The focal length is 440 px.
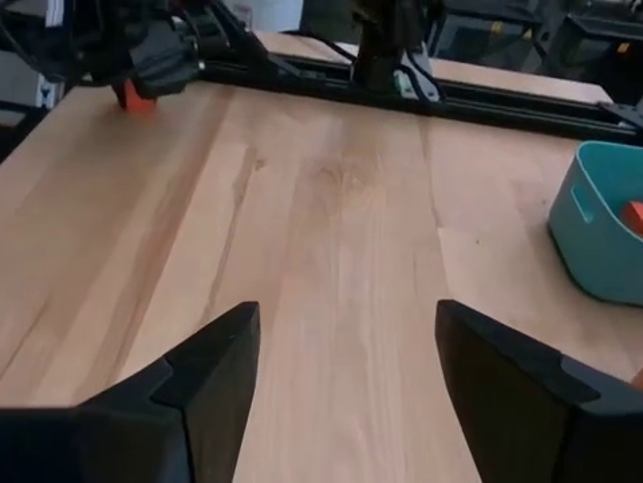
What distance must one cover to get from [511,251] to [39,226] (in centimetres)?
41.8

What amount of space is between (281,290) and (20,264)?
0.657ft

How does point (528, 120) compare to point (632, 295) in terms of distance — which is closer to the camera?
point (632, 295)

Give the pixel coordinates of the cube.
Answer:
[137, 97]

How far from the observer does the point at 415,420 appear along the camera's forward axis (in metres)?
0.286

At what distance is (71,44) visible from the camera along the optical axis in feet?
1.265

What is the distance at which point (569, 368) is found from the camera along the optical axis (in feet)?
0.235

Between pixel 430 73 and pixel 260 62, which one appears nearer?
pixel 260 62

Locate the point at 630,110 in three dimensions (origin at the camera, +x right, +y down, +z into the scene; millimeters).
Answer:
(432, -183, 619)

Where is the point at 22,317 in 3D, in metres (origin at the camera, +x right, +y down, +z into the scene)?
(-0.208, 0.053, 0.292)

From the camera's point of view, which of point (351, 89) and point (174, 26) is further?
point (351, 89)

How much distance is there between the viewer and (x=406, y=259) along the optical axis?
38.7cm

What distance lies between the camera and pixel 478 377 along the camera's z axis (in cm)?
8.5

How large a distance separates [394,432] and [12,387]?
0.241 metres

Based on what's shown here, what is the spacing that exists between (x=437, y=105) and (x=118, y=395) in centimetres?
56.7

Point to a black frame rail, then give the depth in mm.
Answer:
(505,97), 604 mm

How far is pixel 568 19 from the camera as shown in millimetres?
2148

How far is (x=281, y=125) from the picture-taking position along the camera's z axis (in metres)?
0.505

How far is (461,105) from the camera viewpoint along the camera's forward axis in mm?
567
